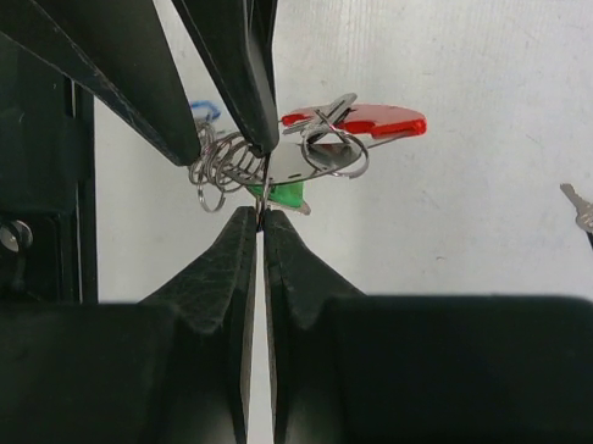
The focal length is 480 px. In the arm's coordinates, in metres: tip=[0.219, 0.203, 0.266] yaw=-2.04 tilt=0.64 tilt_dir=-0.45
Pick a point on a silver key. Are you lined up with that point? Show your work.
Silver key: at (592, 216)
Spot straight below the gripper: (267, 106)
Gap right in the picture ≈ 0.289 m
Gap up in the picture ≈ -0.096 m
Picture right, in the arm's axes = (cos(yaw), sin(yaw)) = (cos(-2.04), sin(-2.04)) = (-0.452, -0.892)
Picture up, in the arm's axes = (-sin(yaw), cos(yaw)) = (0.892, -0.452)
Move = gap right × picture right + gap up × picture up = 0.289 × (-0.452, -0.892) + (-0.096) × (0.892, -0.452) = (-0.216, -0.214) m
Target = tip + move = (0.219, 0.203) + (-0.216, -0.214) = (0.003, -0.011) m
Distance to move = √((-0.216)² + (-0.214)²) = 0.304 m
Lined up (within 0.02 m)? 0.304 ≥ 0.02, so no
